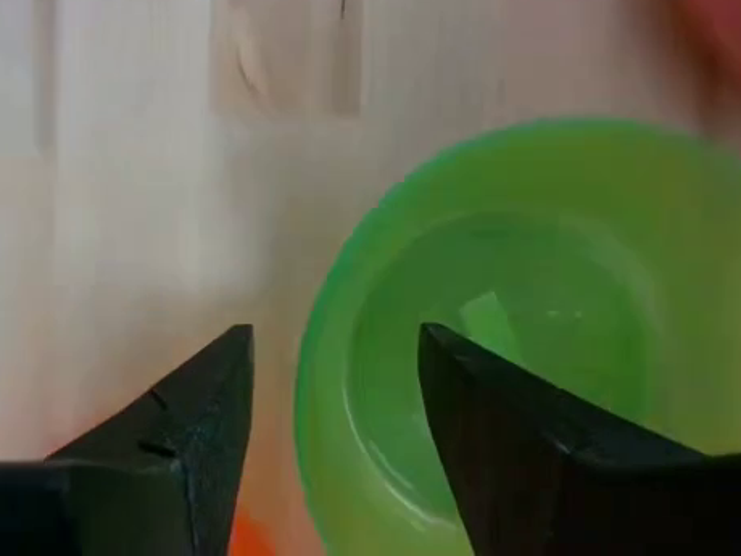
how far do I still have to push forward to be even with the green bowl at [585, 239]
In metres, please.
0.041

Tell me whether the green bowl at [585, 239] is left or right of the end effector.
right

